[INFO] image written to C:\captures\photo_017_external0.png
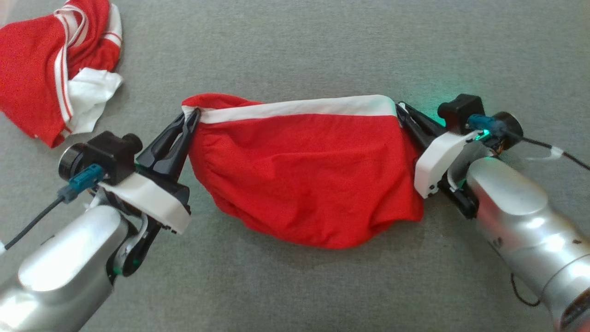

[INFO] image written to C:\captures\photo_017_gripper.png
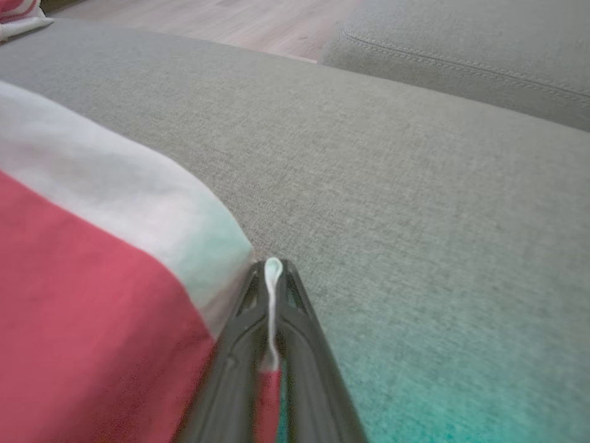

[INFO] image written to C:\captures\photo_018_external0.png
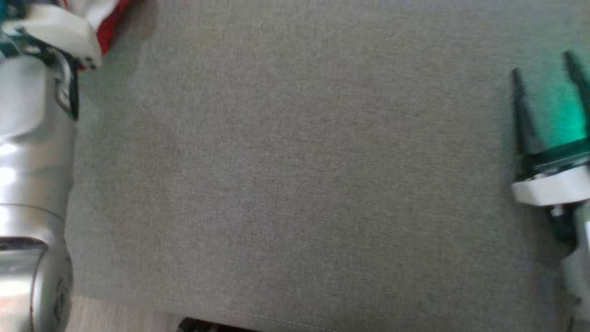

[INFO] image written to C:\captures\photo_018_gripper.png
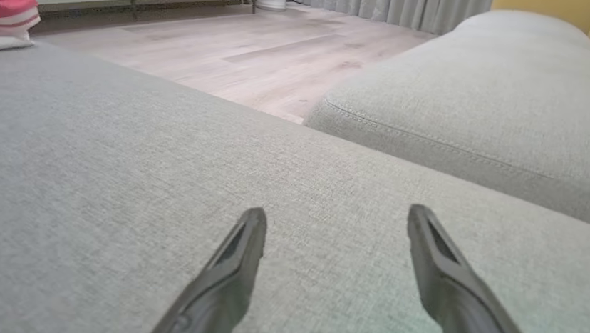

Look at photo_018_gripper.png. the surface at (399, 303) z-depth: 12.2 centimeters.
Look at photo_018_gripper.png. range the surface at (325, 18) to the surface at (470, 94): 298.7 centimeters.
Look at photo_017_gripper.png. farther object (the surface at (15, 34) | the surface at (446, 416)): The surface at (15, 34).
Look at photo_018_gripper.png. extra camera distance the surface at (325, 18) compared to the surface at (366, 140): 275.4 centimeters.
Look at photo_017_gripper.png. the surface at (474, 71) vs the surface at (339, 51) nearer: The surface at (474, 71).
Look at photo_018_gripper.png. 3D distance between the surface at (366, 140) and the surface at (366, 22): 314.0 centimeters.
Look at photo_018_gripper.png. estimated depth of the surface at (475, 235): 16.7 centimeters.
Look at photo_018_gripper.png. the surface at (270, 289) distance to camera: 12.5 centimeters.
